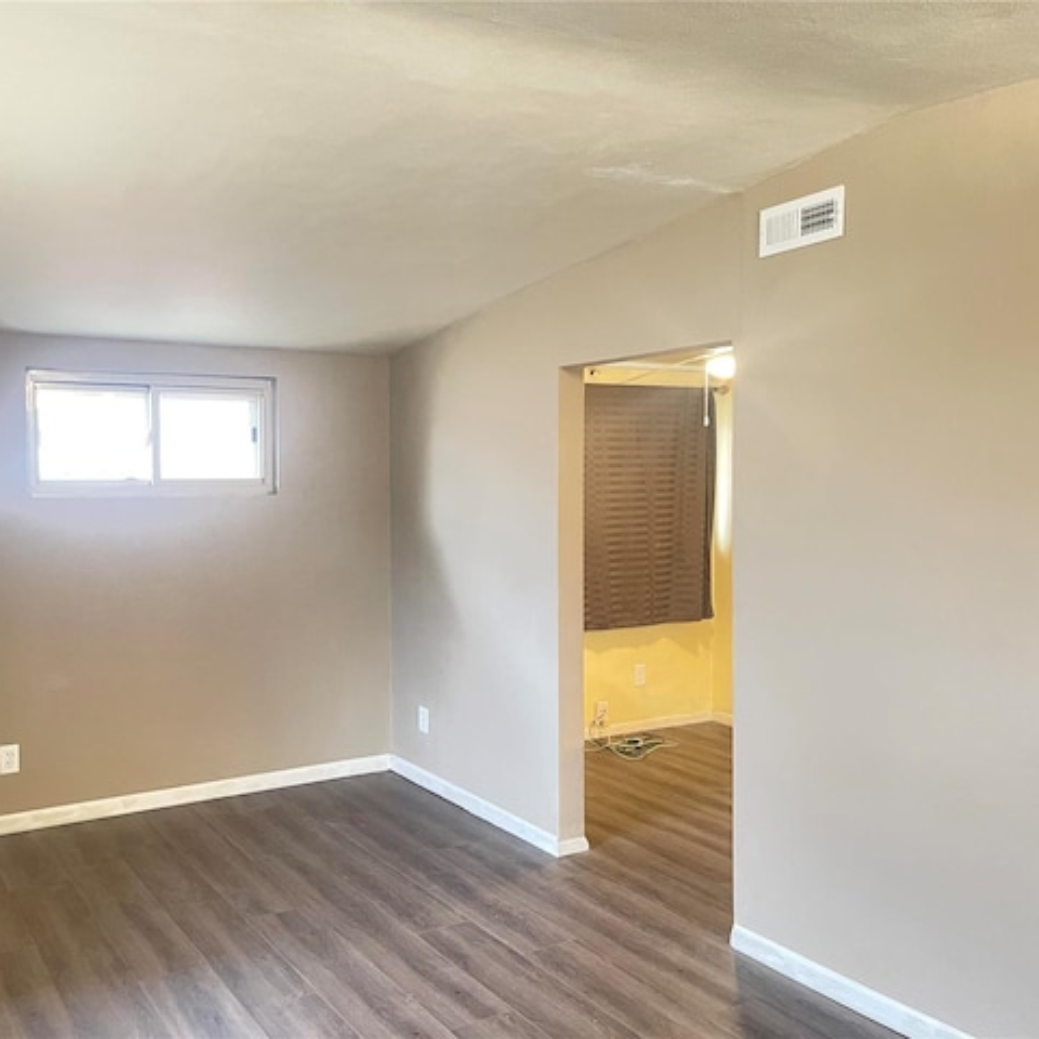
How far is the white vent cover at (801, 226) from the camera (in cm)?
280.3
